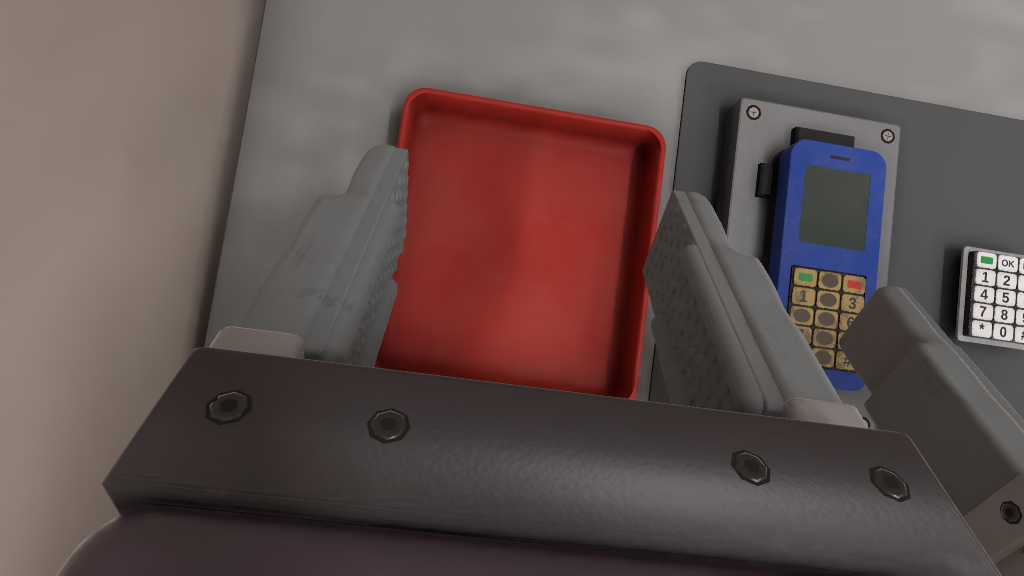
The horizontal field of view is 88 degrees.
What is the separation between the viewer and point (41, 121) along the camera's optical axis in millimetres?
151

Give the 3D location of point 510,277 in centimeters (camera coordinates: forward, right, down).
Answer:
(25.6, -0.1, -0.5)

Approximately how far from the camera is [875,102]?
28.2 centimetres

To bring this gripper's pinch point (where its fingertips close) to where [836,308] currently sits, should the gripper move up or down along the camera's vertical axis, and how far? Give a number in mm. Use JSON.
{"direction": "down", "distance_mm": 30}

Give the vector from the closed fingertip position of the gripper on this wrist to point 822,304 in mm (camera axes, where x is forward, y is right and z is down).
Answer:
(88, 132, 28)

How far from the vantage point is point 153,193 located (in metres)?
0.208

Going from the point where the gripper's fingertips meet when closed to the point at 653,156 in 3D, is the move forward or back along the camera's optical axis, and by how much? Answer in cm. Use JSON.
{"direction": "forward", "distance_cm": 10.1}

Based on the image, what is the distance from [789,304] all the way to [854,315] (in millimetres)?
30

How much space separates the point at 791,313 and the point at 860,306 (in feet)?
0.108

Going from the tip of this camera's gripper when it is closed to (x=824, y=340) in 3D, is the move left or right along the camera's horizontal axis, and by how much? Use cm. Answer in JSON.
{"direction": "right", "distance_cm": 13.3}

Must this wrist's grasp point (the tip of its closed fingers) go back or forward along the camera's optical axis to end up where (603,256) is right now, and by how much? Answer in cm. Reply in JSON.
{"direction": "forward", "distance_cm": 10.9}

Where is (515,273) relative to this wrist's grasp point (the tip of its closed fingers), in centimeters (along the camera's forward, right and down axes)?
(10.4, -0.5, 1.4)

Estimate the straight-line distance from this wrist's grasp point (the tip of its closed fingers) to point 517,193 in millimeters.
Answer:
110

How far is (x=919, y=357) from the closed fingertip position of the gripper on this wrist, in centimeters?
12.0

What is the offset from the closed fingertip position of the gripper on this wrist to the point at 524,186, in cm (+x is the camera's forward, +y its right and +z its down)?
(10.7, 0.0, -2.8)

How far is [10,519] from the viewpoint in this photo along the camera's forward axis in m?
0.160

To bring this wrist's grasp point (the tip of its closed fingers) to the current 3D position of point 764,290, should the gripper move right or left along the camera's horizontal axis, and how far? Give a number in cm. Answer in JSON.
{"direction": "right", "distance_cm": 4.7}

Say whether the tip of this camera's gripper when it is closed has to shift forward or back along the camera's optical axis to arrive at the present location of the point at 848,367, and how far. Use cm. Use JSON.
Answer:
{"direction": "forward", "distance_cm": 8.7}

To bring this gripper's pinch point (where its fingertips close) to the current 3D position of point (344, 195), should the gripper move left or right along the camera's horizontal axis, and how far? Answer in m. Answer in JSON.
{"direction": "left", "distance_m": 0.043}

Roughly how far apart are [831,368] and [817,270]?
0.044m
